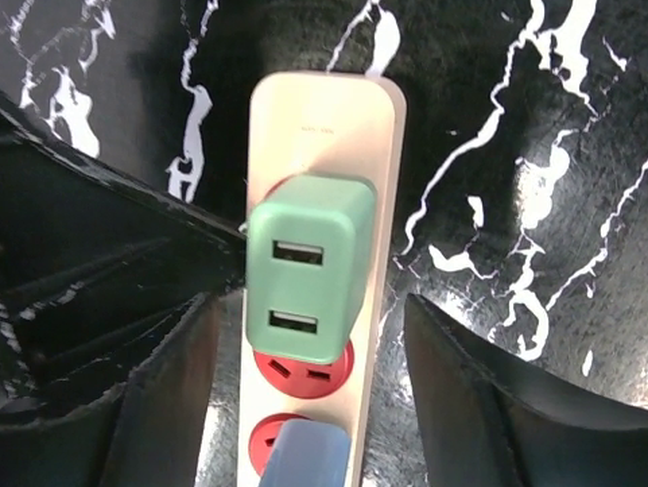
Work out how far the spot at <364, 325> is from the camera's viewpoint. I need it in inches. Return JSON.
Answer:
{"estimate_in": 7.0}
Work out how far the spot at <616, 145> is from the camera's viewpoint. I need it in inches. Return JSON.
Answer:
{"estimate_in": 6.7}
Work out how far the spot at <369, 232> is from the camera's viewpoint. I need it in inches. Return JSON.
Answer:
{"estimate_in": 5.5}
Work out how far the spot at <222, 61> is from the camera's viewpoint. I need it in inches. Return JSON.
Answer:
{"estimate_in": 7.5}
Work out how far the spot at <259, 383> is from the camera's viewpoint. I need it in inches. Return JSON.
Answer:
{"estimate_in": 7.6}
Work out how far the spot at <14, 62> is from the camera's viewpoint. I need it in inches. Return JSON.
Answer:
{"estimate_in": 8.4}
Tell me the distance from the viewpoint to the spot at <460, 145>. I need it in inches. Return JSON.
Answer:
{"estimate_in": 7.1}
